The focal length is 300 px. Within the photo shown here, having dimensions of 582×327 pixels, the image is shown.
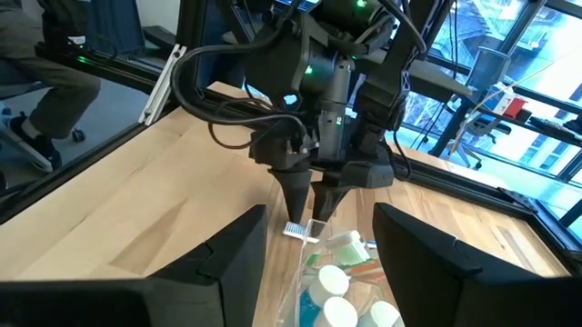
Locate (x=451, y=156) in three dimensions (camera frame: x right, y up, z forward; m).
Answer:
(1.629, 0.071, 3.090)

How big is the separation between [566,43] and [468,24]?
98.8cm

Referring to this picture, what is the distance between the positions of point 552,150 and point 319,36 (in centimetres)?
408.4

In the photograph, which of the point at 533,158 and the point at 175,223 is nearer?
the point at 175,223

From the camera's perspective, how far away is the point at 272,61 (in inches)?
9.95

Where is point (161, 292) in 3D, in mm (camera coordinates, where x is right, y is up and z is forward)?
(-17, -16, 37)

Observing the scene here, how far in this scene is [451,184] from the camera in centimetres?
59.1

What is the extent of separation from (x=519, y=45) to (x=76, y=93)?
3.92 m

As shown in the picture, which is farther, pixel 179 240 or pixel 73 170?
pixel 73 170

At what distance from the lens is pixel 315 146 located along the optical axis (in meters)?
0.30

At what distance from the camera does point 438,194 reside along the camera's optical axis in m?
0.57

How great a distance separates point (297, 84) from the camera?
0.812 ft

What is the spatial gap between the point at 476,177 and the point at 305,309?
2.059ft

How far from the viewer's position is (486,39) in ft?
10.30

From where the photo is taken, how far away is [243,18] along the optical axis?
1.605 feet

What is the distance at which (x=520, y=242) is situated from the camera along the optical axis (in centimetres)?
50.8

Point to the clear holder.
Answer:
(336, 272)

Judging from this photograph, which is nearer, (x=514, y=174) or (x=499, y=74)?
(x=499, y=74)
